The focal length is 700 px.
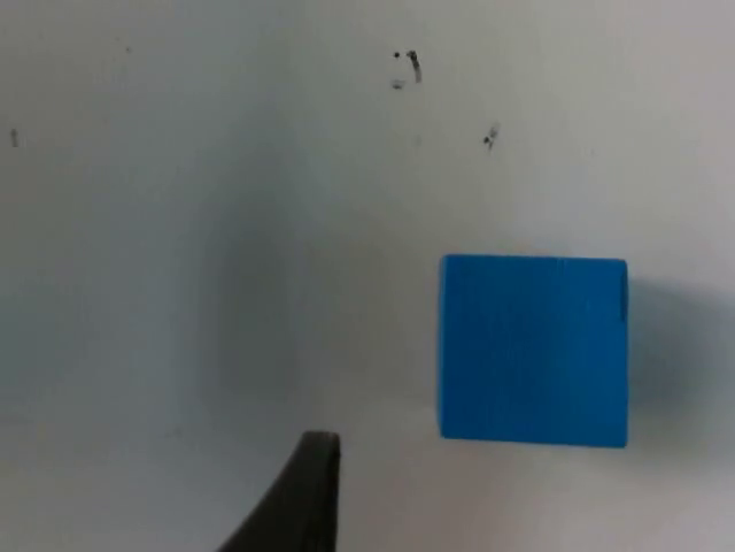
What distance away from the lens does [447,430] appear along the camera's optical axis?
0.189 metres

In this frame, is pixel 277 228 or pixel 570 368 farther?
pixel 277 228

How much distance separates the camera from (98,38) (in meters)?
0.255

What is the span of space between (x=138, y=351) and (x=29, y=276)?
0.049 metres

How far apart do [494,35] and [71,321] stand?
178mm

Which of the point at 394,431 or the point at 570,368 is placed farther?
the point at 394,431

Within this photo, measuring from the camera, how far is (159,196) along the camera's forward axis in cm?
25.0

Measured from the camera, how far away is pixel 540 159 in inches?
9.33

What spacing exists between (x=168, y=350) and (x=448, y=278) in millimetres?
110

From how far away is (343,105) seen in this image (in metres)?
0.245

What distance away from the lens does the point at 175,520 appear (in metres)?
0.244

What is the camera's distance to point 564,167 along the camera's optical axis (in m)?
0.236

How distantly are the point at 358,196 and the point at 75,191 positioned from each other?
10.2 centimetres

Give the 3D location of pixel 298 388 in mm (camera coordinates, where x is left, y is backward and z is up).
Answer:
(24, -241, -32)

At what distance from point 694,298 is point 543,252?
0.050 m

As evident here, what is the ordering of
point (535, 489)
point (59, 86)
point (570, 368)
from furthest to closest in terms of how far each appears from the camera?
1. point (59, 86)
2. point (535, 489)
3. point (570, 368)

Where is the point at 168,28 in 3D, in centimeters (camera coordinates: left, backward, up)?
(7.1, -25.2, 9.6)

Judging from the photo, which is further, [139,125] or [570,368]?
[139,125]

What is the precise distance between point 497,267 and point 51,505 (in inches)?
7.00

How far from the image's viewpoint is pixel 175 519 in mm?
244

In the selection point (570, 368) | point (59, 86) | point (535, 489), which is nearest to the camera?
point (570, 368)

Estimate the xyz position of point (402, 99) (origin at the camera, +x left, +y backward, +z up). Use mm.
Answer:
(-13, -243, 68)

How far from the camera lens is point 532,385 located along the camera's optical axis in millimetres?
186
